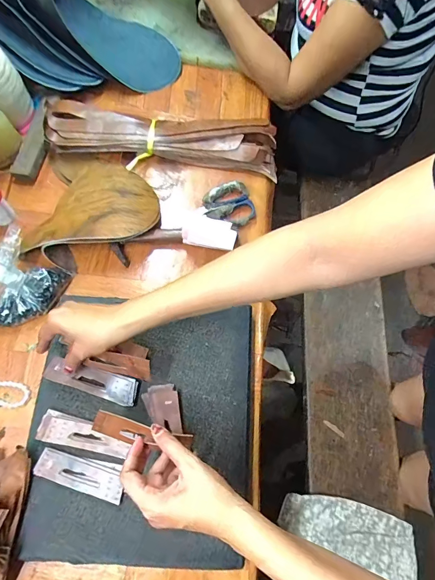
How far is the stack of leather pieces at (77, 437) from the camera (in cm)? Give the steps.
Edges: (40, 423), (129, 449)
Actual size across the view ≈ 12.1 cm
Size in the image = √((129 - 40)² + (449 - 423)²) = 93 px
Focal length ≈ 350 px
Distance = focal length × actual size / size in the image = 350 × 12.1 / 93 = 45.5 cm
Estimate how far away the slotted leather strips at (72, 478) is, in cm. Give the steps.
Edges: (39, 457), (122, 487)
Actual size across the view ≈ 11.2 cm
Size in the image = √((122 - 39)² + (487 - 457)²) = 88 px
Distance = focal length × actual size / size in the image = 350 × 11.2 / 88 = 44.5 cm
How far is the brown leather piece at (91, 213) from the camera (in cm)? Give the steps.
Edges: (27, 233), (160, 221)
Actual size across the view ≈ 21.8 cm
Size in the image = √((160 - 27)² + (233 - 221)²) = 134 px
Distance = focal length × actual size / size in the image = 350 × 21.8 / 134 = 56.9 cm
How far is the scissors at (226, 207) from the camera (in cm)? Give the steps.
Edges: (202, 204), (254, 204)
Actual size across the view ≈ 8.9 cm
Size in the image = 254 - 202 = 52 px
Distance = focal length × actual size / size in the image = 350 × 8.9 / 52 = 59.9 cm
